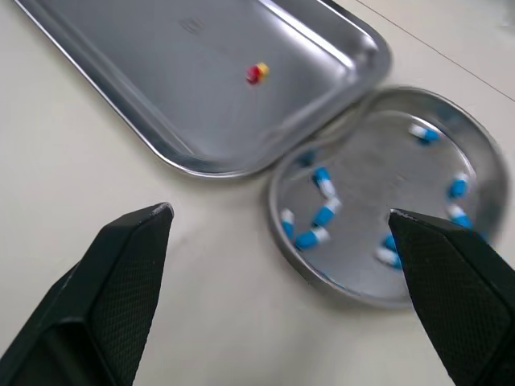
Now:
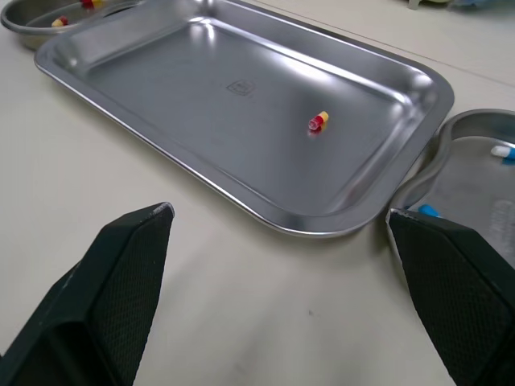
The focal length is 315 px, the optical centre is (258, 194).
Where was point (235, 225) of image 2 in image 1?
[146, 157]
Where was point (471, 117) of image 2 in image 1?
[397, 91]
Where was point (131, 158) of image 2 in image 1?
[65, 80]
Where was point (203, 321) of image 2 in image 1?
[94, 233]
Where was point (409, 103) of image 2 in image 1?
[351, 67]
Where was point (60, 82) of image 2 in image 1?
out of view
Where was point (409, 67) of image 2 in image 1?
[360, 31]
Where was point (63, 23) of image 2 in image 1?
out of view
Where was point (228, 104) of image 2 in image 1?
[175, 40]
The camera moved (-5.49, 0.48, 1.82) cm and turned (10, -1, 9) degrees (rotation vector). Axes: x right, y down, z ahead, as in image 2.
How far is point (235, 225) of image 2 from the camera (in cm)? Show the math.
In image 1: (146, 157)
Lens distortion: small
Without the rotation = (146, 157) rotated by (-10, 1, -9) degrees = (152, 229)
Disparity in x = 152 - 235 = -83 px
Pixels from centre = 152 - 258 = -106 px
Depth = (focal length * move right - pixels from centre * move ahead) / disparity = (315 * (-5.49) - (-106) * 1.82) / (-83) = (-1729.35 - (-192.92)) / (-83) = -1536.43 / (-83) = 18.5 cm
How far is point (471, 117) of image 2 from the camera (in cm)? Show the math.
In image 1: (397, 91)
Lens distortion: small
Without the rotation = (397, 91) rotated by (-10, 1, -9) degrees = (384, 129)
Disparity in x = 384 - 471 = -87 px
Pixels from centre = 384 - 258 = 126 px
Depth = (focal length * move right - pixels from centre * move ahead) / disparity = (315 * (-5.49) - 126 * 1.82) / (-87) = (-1729.35 - 229.32) / (-87) = -1958.67 / (-87) = 22.5 cm
